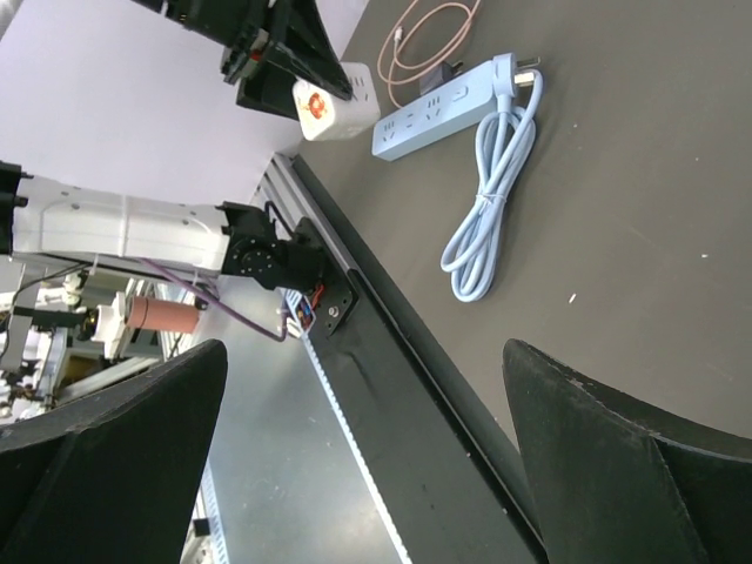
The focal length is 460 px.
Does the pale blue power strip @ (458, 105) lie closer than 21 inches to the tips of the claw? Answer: yes
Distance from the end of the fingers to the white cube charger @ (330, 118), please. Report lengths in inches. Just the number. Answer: 12.3
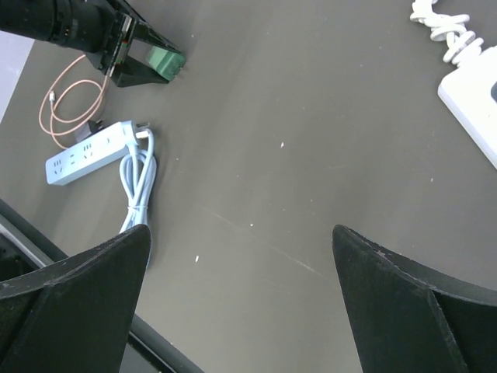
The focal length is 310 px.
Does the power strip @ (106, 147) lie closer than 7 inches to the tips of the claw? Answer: no
